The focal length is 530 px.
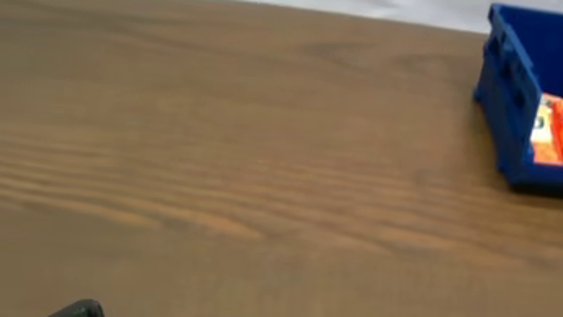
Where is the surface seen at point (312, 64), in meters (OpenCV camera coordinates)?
(0.031, -0.088, 0.494)

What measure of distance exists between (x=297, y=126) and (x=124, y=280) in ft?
0.576

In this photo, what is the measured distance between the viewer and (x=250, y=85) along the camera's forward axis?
45.6 cm

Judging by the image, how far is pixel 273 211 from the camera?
0.337 m

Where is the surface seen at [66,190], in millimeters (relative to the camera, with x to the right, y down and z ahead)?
(-130, 19, 345)

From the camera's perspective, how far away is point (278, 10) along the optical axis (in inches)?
23.03

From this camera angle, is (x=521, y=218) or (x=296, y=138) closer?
(x=521, y=218)

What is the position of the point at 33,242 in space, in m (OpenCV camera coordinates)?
(-0.134, 0.046, 0.312)

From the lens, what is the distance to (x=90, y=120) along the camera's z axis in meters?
0.405

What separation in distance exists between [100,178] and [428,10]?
394 mm

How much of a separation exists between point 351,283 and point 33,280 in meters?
0.166

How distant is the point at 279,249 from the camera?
12.36 inches

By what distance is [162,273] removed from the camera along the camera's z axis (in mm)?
298

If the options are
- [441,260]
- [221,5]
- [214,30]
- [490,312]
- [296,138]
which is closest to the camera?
[490,312]

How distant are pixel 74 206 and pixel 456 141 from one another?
0.275 m

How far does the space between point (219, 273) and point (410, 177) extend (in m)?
0.152

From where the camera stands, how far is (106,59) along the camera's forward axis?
0.474 metres

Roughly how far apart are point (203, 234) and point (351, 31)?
1.048 feet

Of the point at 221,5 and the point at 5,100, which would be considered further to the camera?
the point at 221,5

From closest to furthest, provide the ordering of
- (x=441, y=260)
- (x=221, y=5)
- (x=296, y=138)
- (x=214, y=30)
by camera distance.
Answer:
(x=441, y=260)
(x=296, y=138)
(x=214, y=30)
(x=221, y=5)

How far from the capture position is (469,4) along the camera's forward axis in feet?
1.828

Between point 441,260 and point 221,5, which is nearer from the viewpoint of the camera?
point 441,260

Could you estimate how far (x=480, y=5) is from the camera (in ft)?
1.824
